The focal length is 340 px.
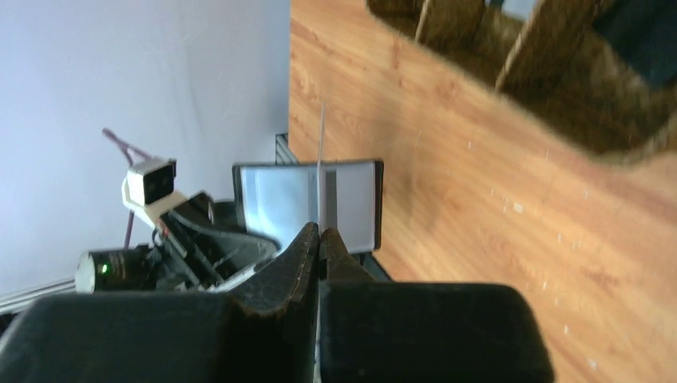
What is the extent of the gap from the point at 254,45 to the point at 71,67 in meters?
0.307

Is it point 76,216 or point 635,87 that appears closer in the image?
point 635,87

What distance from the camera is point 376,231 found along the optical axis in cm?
37.8

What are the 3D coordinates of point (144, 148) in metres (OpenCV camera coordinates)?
(-0.383, -0.082, 0.687)

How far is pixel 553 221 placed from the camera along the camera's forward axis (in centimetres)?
25.9

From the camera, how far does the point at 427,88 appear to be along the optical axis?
1.141ft

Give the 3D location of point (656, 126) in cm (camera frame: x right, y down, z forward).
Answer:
(18.1, -3.6, 19.1)

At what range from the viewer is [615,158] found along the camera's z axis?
160 mm

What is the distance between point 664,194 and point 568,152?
5.8cm

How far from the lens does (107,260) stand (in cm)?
36.6

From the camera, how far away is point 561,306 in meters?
0.267

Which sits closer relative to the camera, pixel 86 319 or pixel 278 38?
pixel 86 319

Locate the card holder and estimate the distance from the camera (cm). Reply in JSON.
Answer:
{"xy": [271, 199], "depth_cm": 34.2}

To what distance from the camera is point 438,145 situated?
0.350 m

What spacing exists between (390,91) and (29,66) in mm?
569

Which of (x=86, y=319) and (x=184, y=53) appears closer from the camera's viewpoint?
(x=86, y=319)

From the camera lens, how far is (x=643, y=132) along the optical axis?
0.646 ft

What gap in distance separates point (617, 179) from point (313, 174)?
0.787 feet
